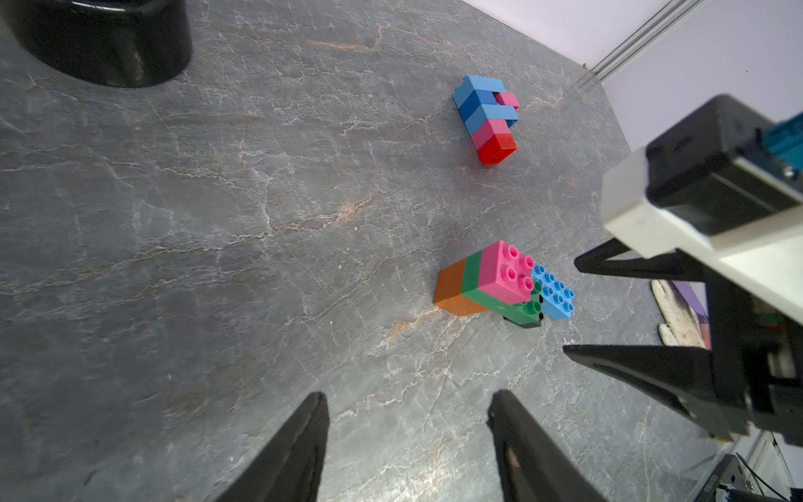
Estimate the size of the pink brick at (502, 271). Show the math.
Actual span ≈ 4.2 cm
Endpoints: (481, 261), (533, 285)
Apparent span = sqrt((533 - 481)^2 + (285 - 261)^2) = 57 px
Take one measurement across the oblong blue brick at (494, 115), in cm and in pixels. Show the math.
Actual span ≈ 6.6 cm
Endpoints: (465, 122), (515, 111)
Apparent span = sqrt((515 - 465)^2 + (122 - 111)^2) = 51 px
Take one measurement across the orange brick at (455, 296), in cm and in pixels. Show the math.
Actual span ≈ 4.2 cm
Endpoints: (443, 269), (464, 315)
Apparent span = sqrt((464 - 443)^2 + (315 - 269)^2) = 51 px
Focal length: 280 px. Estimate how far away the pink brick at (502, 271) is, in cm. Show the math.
Distance from the camera = focal length * actual span / apparent span = 280 * 4.2 / 57 = 20.6 cm
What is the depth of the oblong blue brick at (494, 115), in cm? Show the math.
Distance from the camera = focal length * actual span / apparent span = 280 * 6.6 / 51 = 36.2 cm
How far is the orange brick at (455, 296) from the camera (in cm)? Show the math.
Distance from the camera = focal length * actual span / apparent span = 280 * 4.2 / 51 = 23.1 cm
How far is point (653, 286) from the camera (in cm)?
46.1
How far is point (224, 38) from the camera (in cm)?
23.2
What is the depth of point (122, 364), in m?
0.146
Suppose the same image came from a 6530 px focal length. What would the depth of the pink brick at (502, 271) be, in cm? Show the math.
Distance from the camera = focal length * actual span / apparent span = 6530 * 4.2 / 57 = 481.2 cm
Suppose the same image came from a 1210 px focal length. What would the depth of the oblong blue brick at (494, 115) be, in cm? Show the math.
Distance from the camera = focal length * actual span / apparent span = 1210 * 6.6 / 51 = 156.6 cm
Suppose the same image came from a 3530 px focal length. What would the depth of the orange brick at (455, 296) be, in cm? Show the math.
Distance from the camera = focal length * actual span / apparent span = 3530 * 4.2 / 51 = 290.7 cm
